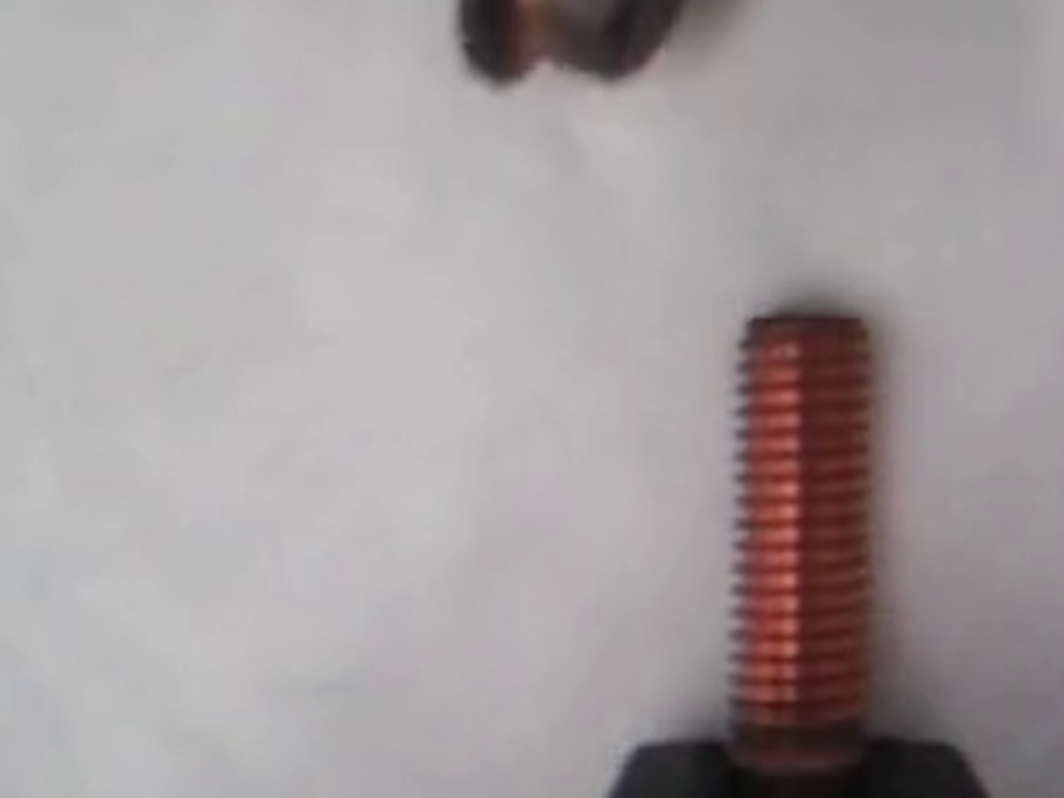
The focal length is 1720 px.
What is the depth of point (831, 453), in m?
0.11
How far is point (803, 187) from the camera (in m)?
0.11
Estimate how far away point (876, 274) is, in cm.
11.5
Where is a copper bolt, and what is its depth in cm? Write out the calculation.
Location: (803, 530)
Endpoints: (800, 741), (810, 314)
Size in the image = sqrt((810 - 800)^2 + (741 - 314)^2) = 427 px
Actual size: about 2.8 cm
Depth = focal length * actual size / size in the image = 1720 * 2.8 / 427 = 11.3 cm
